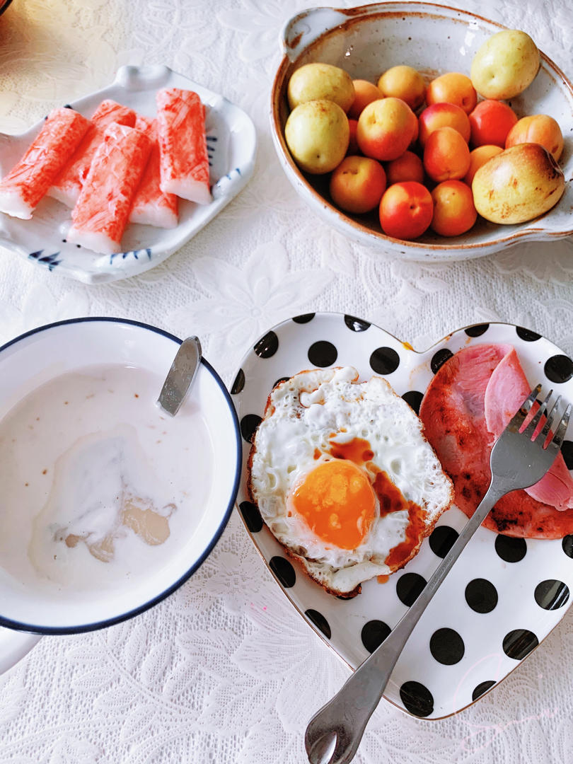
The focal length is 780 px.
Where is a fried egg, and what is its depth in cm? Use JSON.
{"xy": [345, 477], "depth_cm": 36.7}
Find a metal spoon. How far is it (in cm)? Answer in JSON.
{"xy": [180, 375], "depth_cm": 35.1}
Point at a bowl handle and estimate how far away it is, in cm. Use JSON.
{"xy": [308, 28], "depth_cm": 45.3}
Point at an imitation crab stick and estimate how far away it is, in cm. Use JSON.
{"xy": [110, 189], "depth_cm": 43.9}
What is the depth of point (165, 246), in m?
0.439
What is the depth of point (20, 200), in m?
0.428
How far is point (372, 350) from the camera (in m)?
0.409
